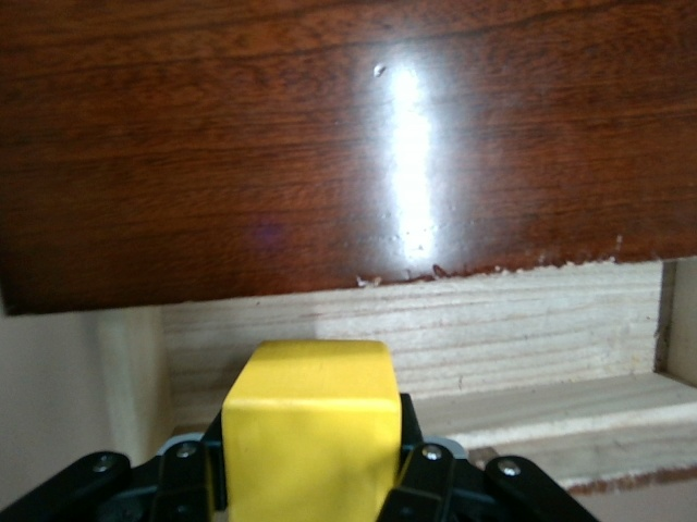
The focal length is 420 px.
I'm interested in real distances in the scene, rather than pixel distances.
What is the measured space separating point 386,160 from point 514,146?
0.05 meters

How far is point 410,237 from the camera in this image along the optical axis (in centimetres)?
14.4

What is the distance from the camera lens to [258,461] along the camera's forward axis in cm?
12.0

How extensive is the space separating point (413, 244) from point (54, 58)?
12.3 cm

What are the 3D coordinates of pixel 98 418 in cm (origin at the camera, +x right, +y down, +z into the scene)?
(-10.9, 6.7, 18.0)

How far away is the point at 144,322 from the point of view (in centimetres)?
20.1

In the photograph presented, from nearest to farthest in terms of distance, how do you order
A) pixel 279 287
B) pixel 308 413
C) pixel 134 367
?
pixel 308 413 < pixel 279 287 < pixel 134 367

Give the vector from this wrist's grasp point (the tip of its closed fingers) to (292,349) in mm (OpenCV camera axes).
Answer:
(-11, -27, -5)

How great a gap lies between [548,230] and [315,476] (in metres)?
0.11

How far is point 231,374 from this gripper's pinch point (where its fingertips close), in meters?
0.09

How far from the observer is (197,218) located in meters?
0.13

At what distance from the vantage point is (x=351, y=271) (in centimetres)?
14.3

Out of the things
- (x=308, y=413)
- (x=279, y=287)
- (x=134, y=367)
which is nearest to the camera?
(x=308, y=413)

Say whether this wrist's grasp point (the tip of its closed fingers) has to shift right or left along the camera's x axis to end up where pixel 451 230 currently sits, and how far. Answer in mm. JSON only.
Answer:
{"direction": "right", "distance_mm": 46}

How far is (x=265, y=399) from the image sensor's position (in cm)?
12.1

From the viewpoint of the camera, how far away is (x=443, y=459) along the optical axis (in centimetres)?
11.1

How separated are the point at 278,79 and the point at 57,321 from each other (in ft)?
0.43

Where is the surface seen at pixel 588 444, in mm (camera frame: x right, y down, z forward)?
(123, 94, 217)

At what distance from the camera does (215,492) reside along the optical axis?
0.12 metres

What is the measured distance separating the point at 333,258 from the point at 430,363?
13.3 cm

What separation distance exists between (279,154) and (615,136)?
0.12m

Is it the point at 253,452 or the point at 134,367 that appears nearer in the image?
the point at 253,452

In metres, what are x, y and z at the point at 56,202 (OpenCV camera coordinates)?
(-0.091, -0.018, 0.128)

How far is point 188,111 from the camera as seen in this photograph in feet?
0.42

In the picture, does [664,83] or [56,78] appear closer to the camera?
[56,78]

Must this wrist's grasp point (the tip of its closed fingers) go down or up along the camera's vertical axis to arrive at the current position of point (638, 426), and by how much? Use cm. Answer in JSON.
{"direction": "down", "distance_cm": 3.0}

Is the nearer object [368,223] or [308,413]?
[308,413]
